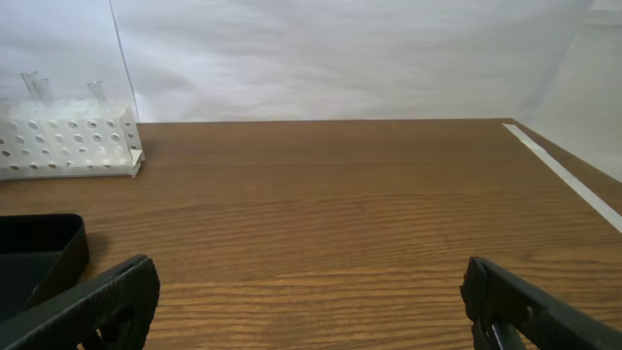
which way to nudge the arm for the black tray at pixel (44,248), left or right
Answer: left
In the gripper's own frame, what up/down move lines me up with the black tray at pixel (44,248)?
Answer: down by 5.4 in
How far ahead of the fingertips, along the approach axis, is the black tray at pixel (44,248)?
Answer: 6.5 in
